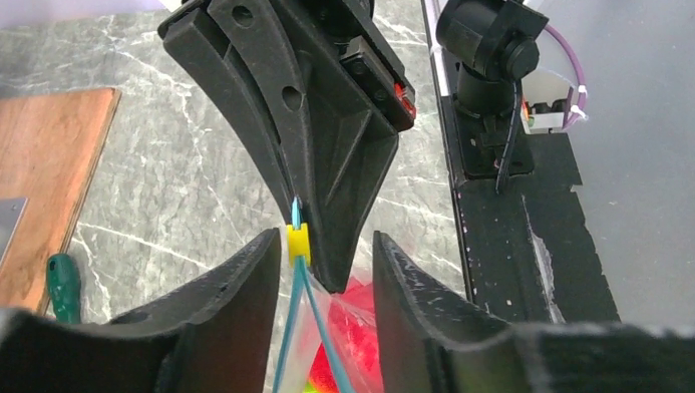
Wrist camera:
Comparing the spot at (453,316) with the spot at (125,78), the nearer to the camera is the spot at (453,316).
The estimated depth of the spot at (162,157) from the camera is 20.2 inches.
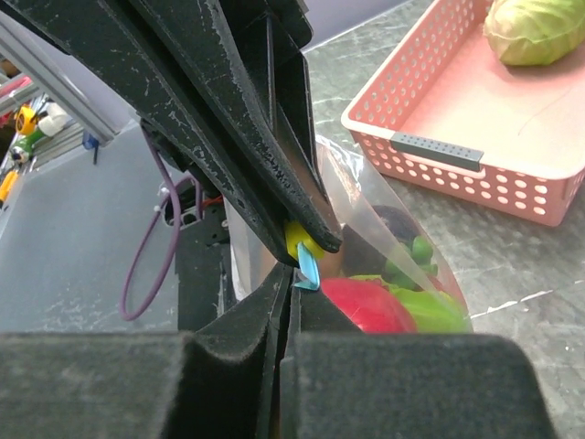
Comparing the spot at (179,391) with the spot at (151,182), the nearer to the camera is the spot at (179,391).
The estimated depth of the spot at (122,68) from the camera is 4.0 inches.
